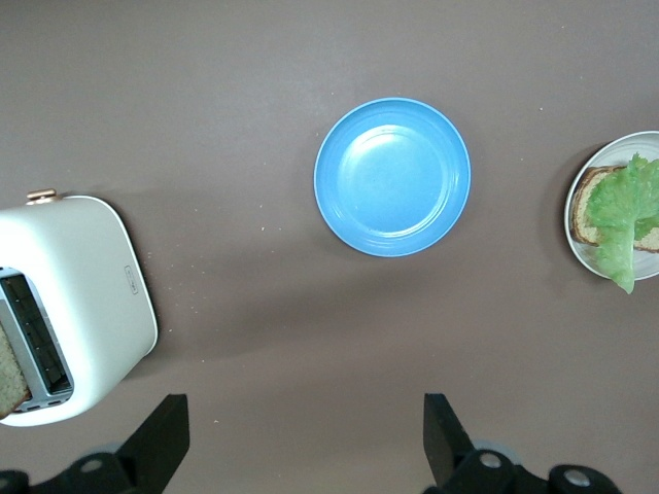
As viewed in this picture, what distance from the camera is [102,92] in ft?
1.61

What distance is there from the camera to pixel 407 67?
0.49 meters

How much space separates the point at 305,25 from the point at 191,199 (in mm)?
260

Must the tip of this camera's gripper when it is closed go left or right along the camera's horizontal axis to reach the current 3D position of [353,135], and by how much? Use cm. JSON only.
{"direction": "right", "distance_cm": 3.6}

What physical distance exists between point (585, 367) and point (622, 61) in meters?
0.42

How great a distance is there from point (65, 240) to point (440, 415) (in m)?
0.42

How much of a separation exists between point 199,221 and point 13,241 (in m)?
0.20

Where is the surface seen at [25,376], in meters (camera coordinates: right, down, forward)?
(-0.312, 0.127, 0.401)

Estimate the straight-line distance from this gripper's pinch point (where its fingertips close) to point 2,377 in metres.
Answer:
0.38

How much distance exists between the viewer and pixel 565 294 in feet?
1.86

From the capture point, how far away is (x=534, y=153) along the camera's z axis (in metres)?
0.52

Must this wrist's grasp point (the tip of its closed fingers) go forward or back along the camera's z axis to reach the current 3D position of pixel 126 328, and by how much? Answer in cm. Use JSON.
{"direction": "forward", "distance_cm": 30.3}

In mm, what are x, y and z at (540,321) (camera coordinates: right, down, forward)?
(300, 102, 575)

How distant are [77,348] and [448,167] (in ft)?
1.53

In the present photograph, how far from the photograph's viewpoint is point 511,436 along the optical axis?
2.023ft

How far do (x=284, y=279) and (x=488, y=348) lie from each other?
0.31 meters

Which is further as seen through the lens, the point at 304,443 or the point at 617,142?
the point at 304,443

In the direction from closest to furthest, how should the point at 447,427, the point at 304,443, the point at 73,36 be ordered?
the point at 447,427
the point at 73,36
the point at 304,443

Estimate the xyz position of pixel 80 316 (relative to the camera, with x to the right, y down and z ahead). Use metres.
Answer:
(-0.253, 0.065, 0.397)

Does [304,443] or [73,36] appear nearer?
[73,36]

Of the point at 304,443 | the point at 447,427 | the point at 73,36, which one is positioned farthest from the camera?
the point at 304,443

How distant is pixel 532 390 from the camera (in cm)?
59.9

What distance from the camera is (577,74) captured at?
0.50 m

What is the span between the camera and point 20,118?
19.47 inches

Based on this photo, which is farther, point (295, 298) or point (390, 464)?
point (390, 464)

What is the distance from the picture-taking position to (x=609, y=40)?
0.49 metres

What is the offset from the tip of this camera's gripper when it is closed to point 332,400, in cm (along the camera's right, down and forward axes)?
(0.9, 16.1, 43.0)
